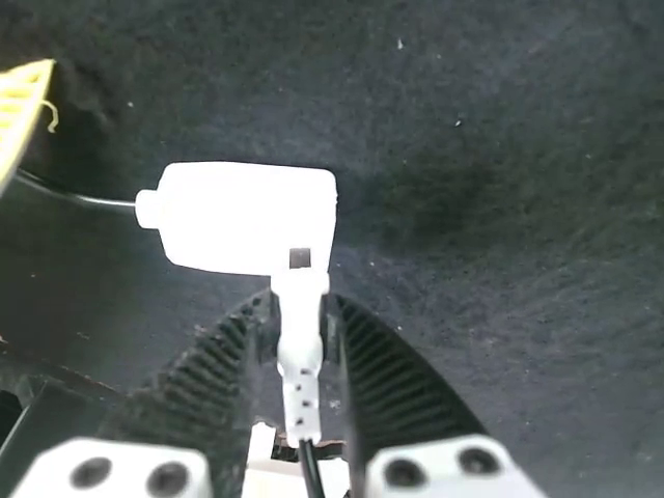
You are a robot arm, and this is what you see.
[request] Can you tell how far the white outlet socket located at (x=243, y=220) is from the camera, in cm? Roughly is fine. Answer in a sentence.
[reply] The depth of the white outlet socket located at (x=243, y=220) is 13 centimeters.
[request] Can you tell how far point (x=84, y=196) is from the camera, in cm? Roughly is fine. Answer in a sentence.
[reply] The depth of point (x=84, y=196) is 15 centimeters.
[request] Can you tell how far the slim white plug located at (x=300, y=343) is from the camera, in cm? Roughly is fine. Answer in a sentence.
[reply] The depth of the slim white plug located at (x=300, y=343) is 12 centimeters.
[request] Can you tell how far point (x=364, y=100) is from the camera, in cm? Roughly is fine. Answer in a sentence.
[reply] The depth of point (x=364, y=100) is 12 centimeters.
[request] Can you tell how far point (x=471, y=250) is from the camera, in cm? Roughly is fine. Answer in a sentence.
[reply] The depth of point (x=471, y=250) is 15 centimeters.
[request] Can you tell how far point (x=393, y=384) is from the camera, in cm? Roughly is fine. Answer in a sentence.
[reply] The depth of point (x=393, y=384) is 10 centimeters.
